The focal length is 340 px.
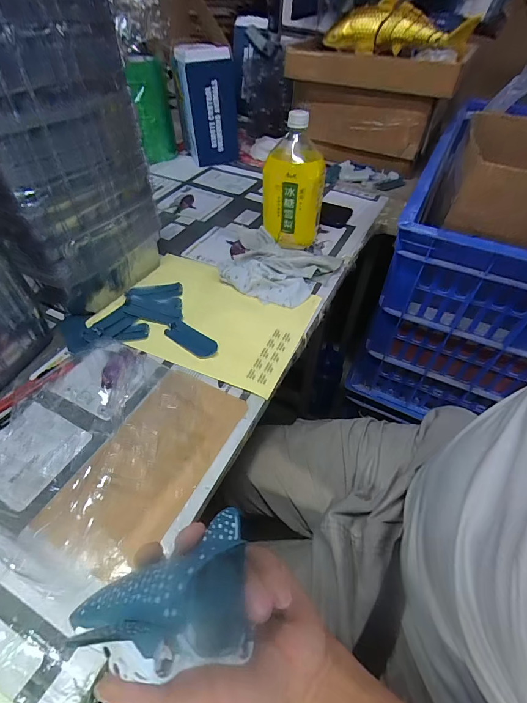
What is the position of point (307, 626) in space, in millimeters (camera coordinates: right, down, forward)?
(31, 192, 238)

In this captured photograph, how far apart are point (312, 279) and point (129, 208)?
0.290 metres

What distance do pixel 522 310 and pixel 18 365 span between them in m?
0.707

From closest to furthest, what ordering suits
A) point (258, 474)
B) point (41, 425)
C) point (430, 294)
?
point (41, 425)
point (258, 474)
point (430, 294)

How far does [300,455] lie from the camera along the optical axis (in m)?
0.526

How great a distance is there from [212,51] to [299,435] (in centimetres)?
79.0

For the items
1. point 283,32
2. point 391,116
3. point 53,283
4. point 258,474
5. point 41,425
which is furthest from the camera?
point 283,32

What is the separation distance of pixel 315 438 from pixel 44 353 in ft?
1.327

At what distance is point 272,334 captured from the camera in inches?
18.70

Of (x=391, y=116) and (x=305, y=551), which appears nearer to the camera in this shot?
(x=305, y=551)

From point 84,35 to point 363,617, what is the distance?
0.680m

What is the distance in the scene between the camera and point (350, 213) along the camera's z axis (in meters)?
0.729

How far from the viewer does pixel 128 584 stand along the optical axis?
20.0cm

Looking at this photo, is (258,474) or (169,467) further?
(258,474)

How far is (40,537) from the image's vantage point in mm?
296

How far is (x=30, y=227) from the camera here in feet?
1.267

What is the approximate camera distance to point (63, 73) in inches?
13.19

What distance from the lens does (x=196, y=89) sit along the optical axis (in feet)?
2.405

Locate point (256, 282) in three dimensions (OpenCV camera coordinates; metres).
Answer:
(-0.011, -0.106, 0.520)

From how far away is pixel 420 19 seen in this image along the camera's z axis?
719 millimetres

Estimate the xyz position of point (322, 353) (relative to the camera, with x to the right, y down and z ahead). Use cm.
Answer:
(18.9, 0.5, 109.1)

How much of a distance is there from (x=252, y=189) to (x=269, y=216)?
0.258 meters

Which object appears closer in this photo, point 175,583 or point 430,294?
point 175,583
